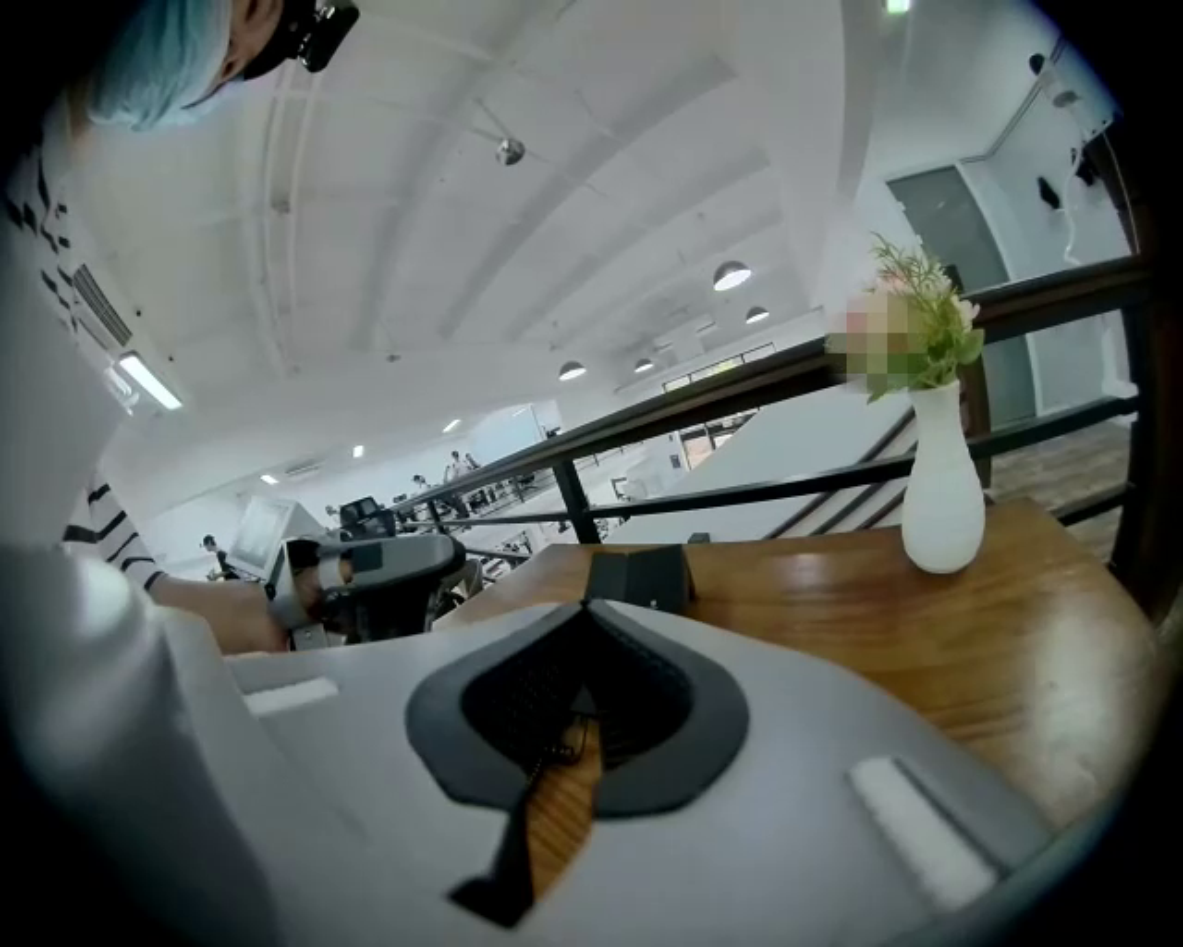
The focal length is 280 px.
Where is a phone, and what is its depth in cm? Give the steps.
Position in the image: (636, 578)
Endpoints: (588, 578), (690, 578)
Span in the image = 690 − 588 = 102 px
Real span ≈ 12.9 cm
Depth = focal length × real span ÷ span in the image = 280 × 12.9 ÷ 102 = 35.4 cm
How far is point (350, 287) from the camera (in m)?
2.451
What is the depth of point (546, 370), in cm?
559.2
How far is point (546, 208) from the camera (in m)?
2.585
